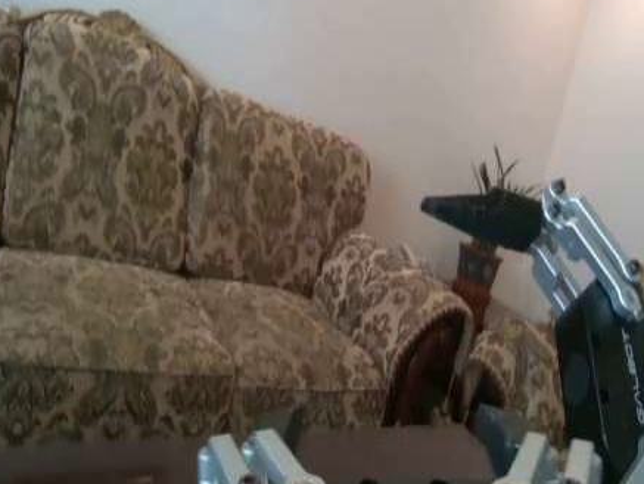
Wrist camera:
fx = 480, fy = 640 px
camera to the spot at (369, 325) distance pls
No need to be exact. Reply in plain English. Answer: From where the picture was taken, the spot at (369, 325) is about 6 feet away.
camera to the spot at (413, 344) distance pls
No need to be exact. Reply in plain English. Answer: From where the picture was taken, the spot at (413, 344) is about 5 feet away.
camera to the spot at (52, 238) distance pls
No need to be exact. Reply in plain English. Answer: From where the picture was taken, the spot at (52, 238) is about 5 feet away.
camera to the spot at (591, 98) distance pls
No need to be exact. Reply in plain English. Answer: From where the picture was taken, the spot at (591, 98) is about 10 feet away.
